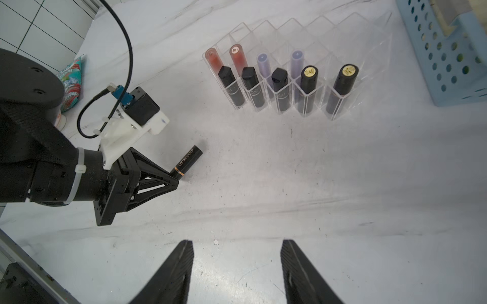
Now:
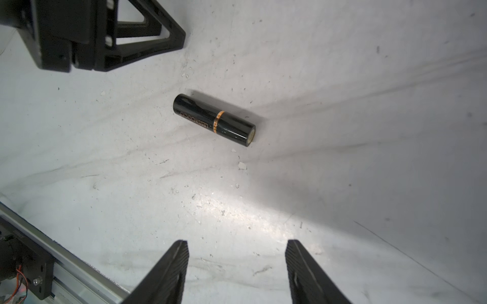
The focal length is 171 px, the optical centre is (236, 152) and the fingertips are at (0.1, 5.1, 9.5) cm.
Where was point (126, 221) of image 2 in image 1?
[132, 275]
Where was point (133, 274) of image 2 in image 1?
out of view
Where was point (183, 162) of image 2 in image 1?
[181, 235]
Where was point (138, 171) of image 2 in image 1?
[150, 238]
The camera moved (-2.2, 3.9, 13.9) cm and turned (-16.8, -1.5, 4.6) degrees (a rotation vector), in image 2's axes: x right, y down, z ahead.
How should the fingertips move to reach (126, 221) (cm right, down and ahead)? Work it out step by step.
Match in image 1: (132, 275)
Lens distortion: small
With the camera's turn undone = (132, 275) rotated by (16.8, 1.5, -4.6) degrees = (159, 216)
Shift in x = 159 − 126 = 33 px
Pixels from centre = 159 − 236 = -77 px
Depth = (focal length × move right − pixels from centre × move ahead) ÷ shift = (171 × (-2.2) − (-77) × 13.9) ÷ 33 = (-376.2 − (-1070.3)) ÷ 33 = 694.1 ÷ 33 = 21.0 cm
Right of the camera ≈ -13.6 cm
Down from the camera ≈ 8.0 cm
Offset = (right, down, depth) − fingertips = (-13.6, 8.0, 21.0) − (0.1, 5.1, 9.5) = (-13.7, 2.9, 11.5) cm
Is that point where the fingertips would close? no
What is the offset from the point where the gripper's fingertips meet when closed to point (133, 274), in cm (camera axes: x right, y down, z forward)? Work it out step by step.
Match in image 1: out of view, so can't triangulate
Depth by eye ≈ 21.4 cm
Right of the camera ≈ -13.0 cm
Down from the camera ≈ 14.4 cm
Offset = (right, down, depth) − fingertips = (-13.0, 14.4, 21.4) − (0.1, 5.1, 9.5) = (-13.1, 9.3, 11.9) cm
Is that point where the fingertips would close? no
